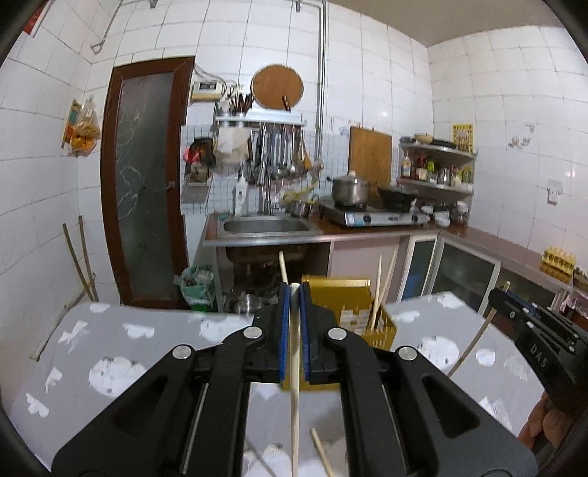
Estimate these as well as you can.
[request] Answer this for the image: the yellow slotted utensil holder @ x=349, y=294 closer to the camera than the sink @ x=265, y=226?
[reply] Yep
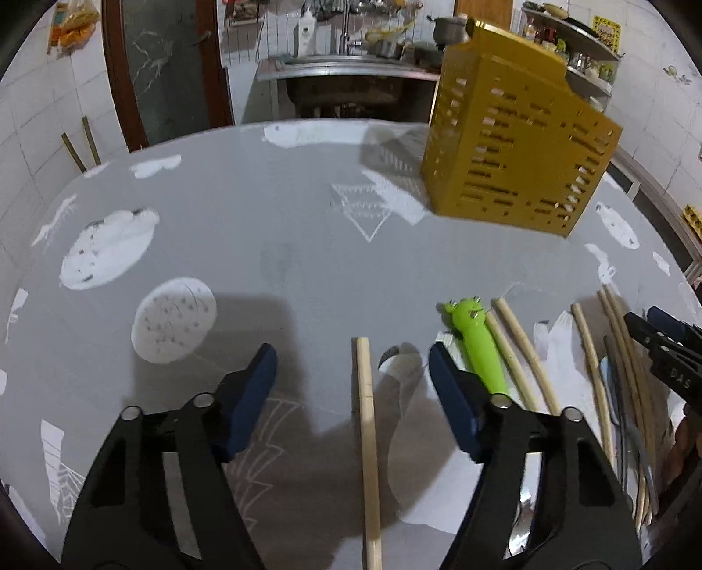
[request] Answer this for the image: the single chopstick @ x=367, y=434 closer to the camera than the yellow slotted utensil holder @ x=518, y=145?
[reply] Yep
